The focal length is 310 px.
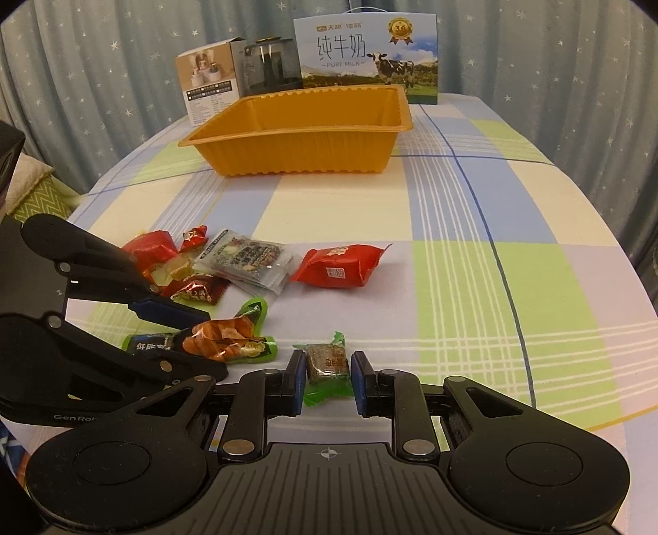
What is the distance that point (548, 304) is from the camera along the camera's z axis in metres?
0.190

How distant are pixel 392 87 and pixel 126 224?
0.427 m

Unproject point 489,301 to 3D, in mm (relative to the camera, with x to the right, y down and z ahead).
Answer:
(116, 12, 201)

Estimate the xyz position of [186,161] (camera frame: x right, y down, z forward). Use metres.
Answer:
(-0.236, -0.204, 0.443)

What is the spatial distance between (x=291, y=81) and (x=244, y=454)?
659 millimetres

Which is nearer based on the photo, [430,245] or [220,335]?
[220,335]

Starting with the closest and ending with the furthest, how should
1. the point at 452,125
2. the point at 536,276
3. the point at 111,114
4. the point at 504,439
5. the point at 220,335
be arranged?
the point at 504,439, the point at 220,335, the point at 536,276, the point at 452,125, the point at 111,114

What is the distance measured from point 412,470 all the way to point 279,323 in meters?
0.169

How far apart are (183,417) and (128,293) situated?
0.127 m

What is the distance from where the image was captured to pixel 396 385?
87mm

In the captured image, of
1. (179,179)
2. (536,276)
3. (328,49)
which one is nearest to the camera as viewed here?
(536,276)

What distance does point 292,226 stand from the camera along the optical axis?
0.936 ft

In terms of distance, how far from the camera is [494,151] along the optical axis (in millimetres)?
361

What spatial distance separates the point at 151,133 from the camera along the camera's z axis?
0.837 metres

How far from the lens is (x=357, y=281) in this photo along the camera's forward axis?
8.03 inches

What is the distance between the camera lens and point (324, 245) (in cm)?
26.2

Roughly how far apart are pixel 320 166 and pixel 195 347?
24.5 centimetres

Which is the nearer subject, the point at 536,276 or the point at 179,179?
the point at 536,276

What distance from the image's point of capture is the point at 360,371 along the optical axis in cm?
10.9

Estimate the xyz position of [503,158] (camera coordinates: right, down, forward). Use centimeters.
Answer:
(23.8, -17.3, 34.6)

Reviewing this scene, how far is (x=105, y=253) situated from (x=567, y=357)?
0.309 meters

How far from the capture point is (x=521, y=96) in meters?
0.603

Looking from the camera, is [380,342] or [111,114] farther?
[111,114]
